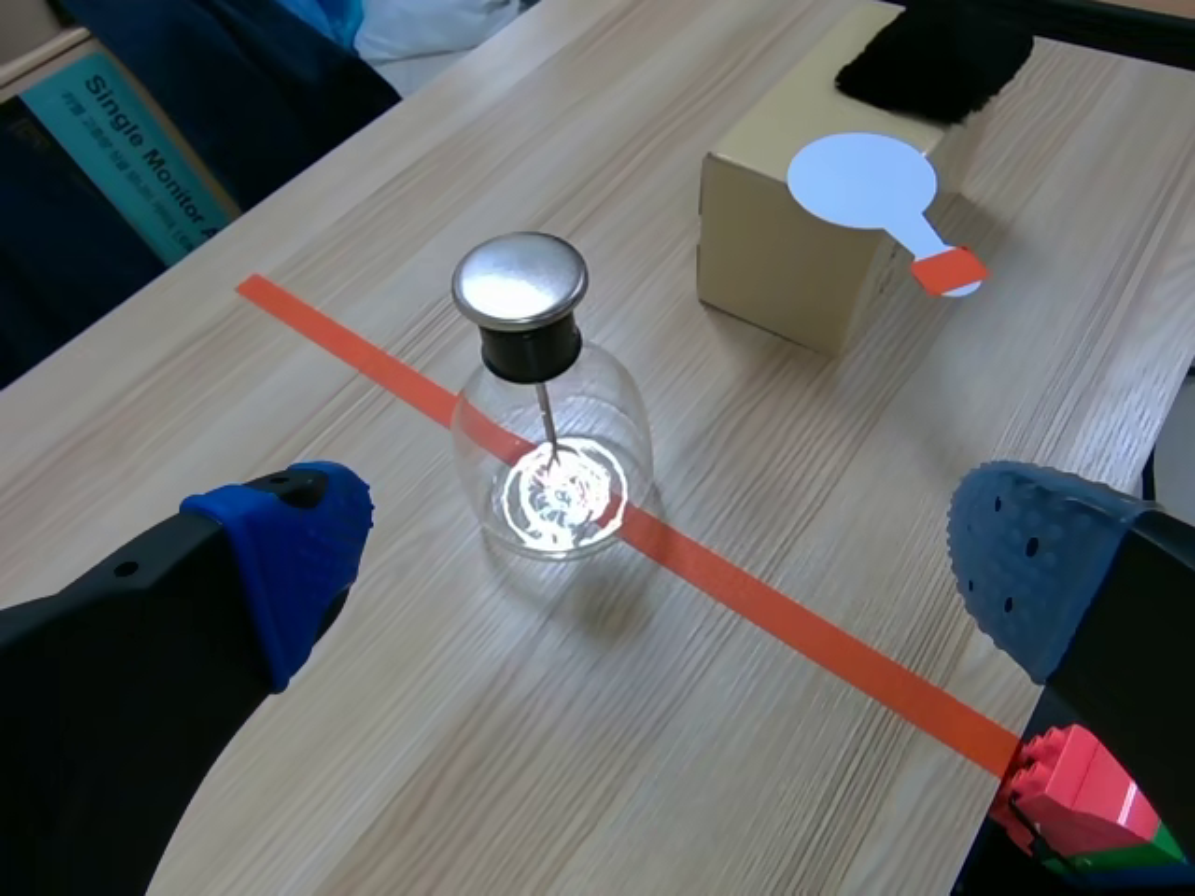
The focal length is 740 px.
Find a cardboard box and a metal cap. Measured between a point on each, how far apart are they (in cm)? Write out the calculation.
Cardboard box: pixel (798, 275), depth ~ 39.1 cm
Metal cap: pixel (520, 280), depth ~ 26.2 cm
Gap in the image plane ~ 13.8 cm
Depth gap = 39.1 - 26.2 = 12.9 cm
Distance = sqrt(gap in the image plane**2 + depth gap**2) = sqrt(13.8**2 + 12.9**2) = 18.9 cm
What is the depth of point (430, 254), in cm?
50.3
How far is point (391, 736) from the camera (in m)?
0.33
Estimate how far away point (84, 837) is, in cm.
6.6
